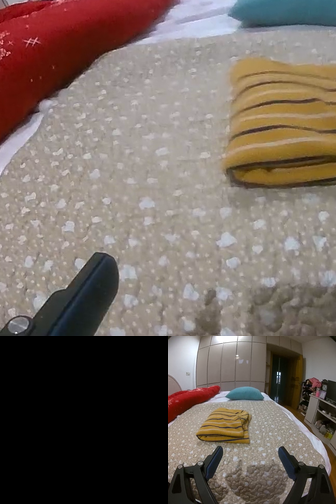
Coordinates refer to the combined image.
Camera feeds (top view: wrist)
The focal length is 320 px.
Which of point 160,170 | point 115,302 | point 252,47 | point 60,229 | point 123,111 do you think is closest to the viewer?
point 115,302

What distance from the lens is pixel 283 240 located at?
0.862ft

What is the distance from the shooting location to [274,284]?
0.232m

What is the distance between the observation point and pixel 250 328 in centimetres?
21.1

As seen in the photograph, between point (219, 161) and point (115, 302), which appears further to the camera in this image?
point (219, 161)

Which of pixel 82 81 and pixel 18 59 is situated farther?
pixel 82 81

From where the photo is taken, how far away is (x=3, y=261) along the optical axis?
30.6 cm

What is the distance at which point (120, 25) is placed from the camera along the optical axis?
82.4 centimetres

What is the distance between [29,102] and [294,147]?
515 millimetres

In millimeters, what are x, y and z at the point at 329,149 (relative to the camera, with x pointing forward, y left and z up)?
(289, -159, 19)

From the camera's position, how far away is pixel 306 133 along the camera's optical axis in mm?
303

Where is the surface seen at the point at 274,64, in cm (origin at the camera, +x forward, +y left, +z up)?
(43.7, -15.2, 15.5)

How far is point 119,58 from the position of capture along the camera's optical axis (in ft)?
2.389

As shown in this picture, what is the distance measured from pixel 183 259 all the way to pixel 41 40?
55.3cm

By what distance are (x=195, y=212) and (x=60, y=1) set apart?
0.866 meters

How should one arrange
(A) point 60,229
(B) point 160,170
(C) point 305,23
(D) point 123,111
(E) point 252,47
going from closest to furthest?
(A) point 60,229
(B) point 160,170
(D) point 123,111
(E) point 252,47
(C) point 305,23

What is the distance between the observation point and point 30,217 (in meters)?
0.364

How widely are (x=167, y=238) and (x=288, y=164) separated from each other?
14.1 cm

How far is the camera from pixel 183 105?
51.2 cm

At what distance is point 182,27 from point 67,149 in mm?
668

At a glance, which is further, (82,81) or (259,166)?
(82,81)

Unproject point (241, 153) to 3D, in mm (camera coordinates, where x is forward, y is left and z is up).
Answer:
(315, -73, 15)

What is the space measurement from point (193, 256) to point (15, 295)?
18.2 cm
